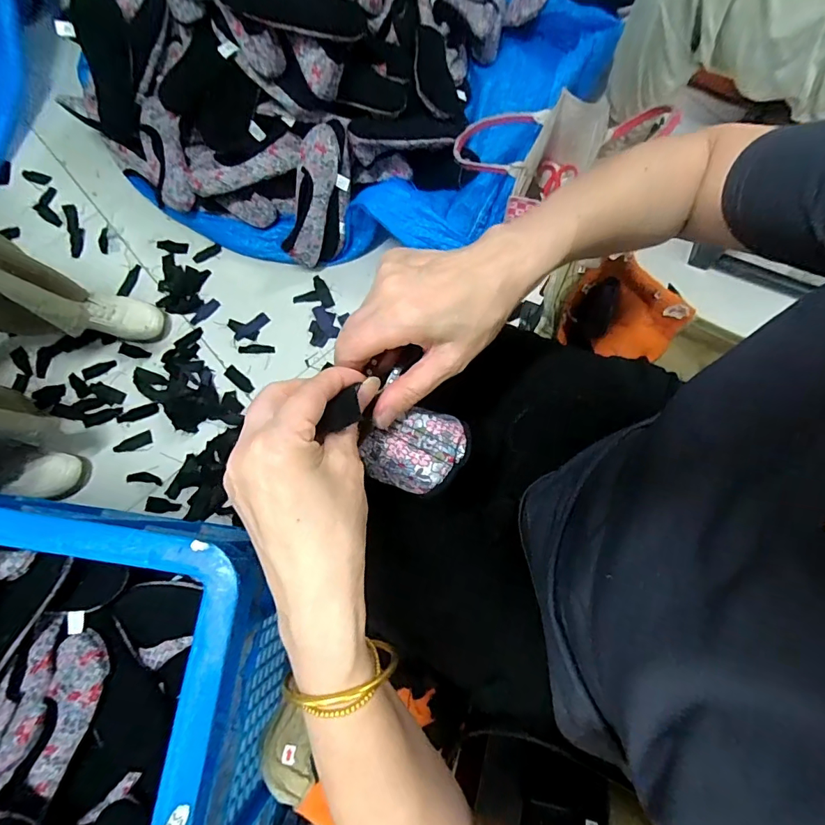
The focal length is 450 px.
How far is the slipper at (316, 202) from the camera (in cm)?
88.6
